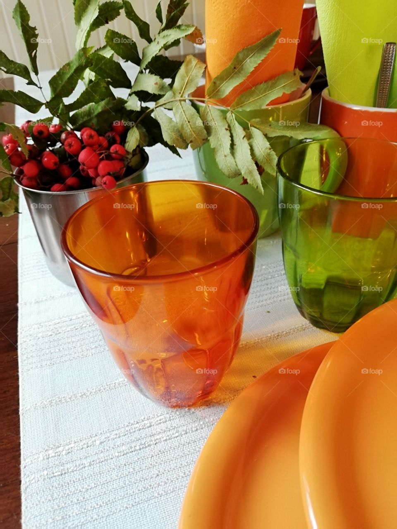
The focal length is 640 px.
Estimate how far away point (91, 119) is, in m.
0.360
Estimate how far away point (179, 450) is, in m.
0.284
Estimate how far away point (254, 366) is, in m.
0.317
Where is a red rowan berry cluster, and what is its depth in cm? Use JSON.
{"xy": [68, 157], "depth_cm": 36.4}
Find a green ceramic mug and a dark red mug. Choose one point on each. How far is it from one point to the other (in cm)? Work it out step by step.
Green ceramic mug: at (279, 147), depth ~ 36.8 cm
Dark red mug: at (306, 36), depth ~ 49.6 cm
Offset across the image ~ 11.5 cm
Depth offset = 49.6 - 36.8 = 12.8 cm
Total distance = sqrt(offset across the image**2 + depth offset**2) = sqrt(11.5**2 + 12.8**2) = 17.2 cm
